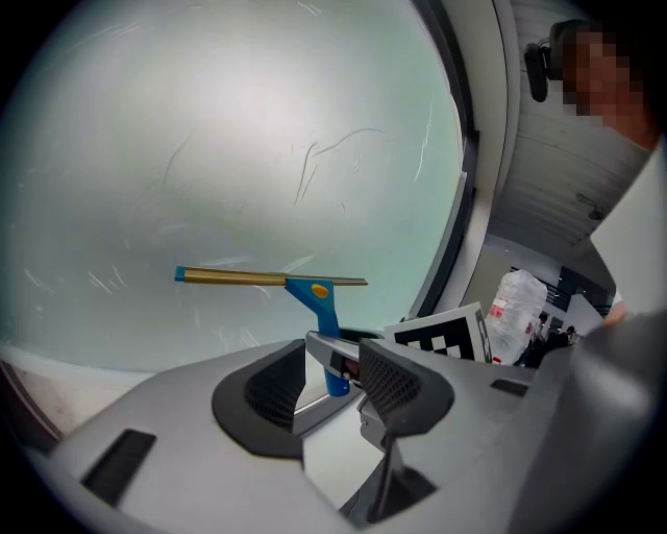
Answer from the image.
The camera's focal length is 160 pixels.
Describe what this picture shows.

A gripper with black textured fingers holds a blue-handled squeegee in front of a streaked, pale greenish surface, with a black-and-white patterned marker, a clear plastic item and a person with a blurred face to the right.

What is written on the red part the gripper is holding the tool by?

The part of the tool held by the gripper is blue, not red.

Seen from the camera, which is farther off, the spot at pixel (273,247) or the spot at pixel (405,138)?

spot at pixel (405,138)

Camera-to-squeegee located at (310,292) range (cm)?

21.1

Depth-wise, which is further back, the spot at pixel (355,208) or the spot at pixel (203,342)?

spot at pixel (355,208)

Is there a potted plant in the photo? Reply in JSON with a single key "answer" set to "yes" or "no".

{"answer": "no"}

